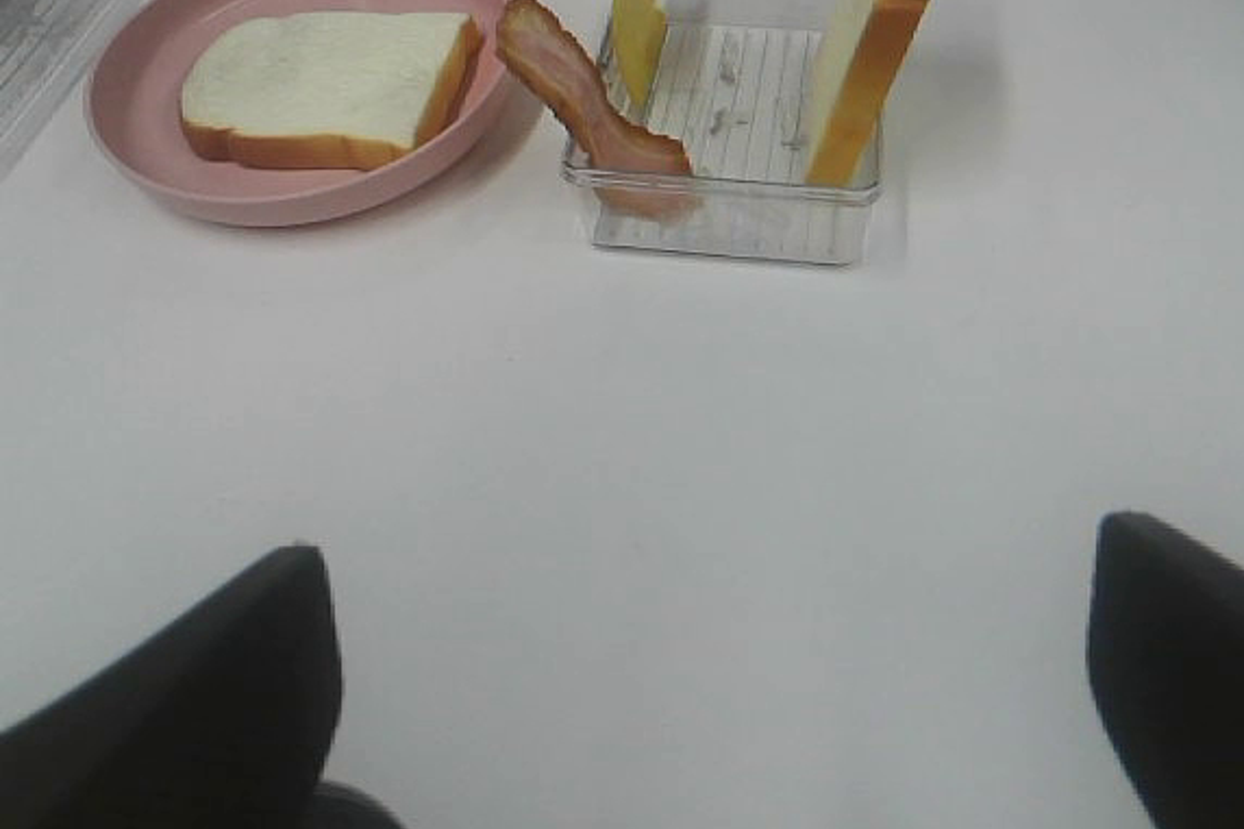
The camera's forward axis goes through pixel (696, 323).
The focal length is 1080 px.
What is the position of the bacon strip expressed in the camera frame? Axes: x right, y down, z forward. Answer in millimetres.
(-63, -109, 438)
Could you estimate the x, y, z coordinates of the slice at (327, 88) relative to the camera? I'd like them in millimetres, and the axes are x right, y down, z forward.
(-174, -110, 517)
